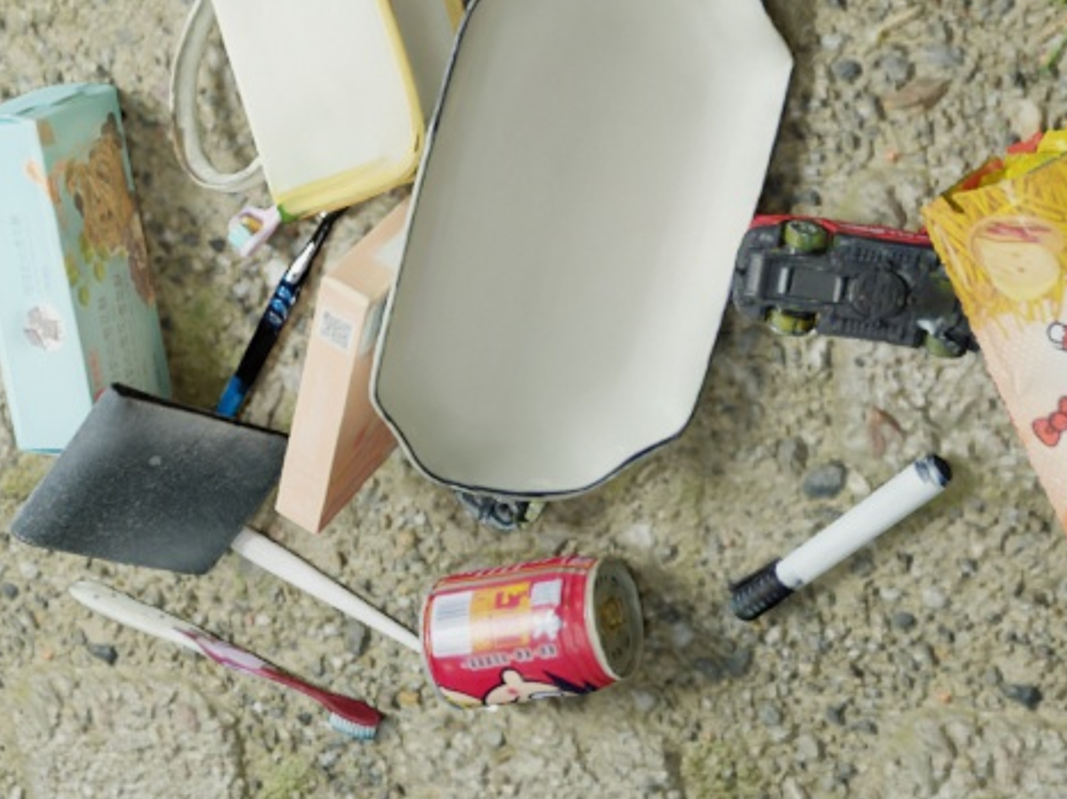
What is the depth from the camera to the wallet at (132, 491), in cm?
104.4
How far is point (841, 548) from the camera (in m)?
0.974
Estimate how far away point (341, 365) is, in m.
0.961
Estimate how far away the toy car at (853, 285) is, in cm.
92.4
